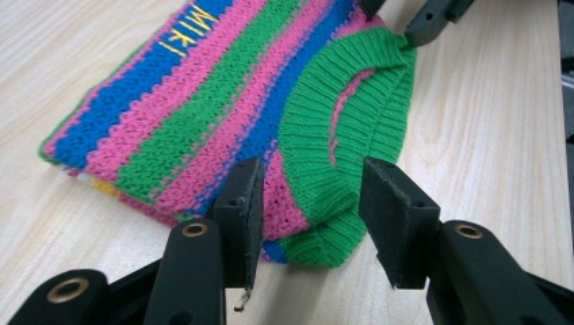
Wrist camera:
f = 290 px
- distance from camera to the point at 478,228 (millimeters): 66
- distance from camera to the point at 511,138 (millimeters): 154
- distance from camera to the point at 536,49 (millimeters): 187
